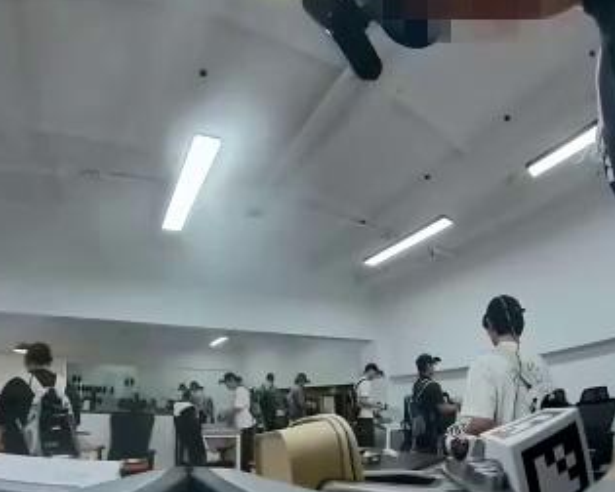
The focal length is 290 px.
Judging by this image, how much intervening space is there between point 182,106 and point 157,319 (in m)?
2.481

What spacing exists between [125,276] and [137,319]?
0.613 m

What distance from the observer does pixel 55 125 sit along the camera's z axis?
88.91 inches

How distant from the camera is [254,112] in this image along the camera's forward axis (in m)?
2.833

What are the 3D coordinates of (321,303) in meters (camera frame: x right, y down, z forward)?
(0.246, 0.930, 4.988)

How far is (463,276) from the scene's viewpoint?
15.371 ft

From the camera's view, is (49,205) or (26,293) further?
(49,205)

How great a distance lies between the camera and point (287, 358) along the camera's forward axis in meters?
5.293

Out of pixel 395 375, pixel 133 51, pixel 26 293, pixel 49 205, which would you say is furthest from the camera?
pixel 395 375

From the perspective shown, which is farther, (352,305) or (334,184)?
(352,305)

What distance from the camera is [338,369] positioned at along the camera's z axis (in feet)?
18.150

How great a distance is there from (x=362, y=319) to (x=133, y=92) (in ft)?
15.749

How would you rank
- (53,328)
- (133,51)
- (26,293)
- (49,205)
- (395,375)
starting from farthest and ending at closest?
(395,375) → (53,328) → (49,205) → (26,293) → (133,51)

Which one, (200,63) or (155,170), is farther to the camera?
(155,170)

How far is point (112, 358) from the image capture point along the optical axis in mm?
3775

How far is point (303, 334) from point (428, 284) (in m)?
2.215

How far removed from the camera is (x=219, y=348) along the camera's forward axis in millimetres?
4762

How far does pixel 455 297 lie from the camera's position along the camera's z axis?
470.4 cm

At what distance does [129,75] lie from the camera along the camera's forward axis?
2.198 meters

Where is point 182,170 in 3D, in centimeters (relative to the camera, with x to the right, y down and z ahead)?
(-89.0, -60.3, 212.4)

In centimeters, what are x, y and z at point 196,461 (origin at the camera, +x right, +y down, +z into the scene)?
(-105.7, 233.5, 248.7)

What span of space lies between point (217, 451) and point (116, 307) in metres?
2.250

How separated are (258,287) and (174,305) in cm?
132.8
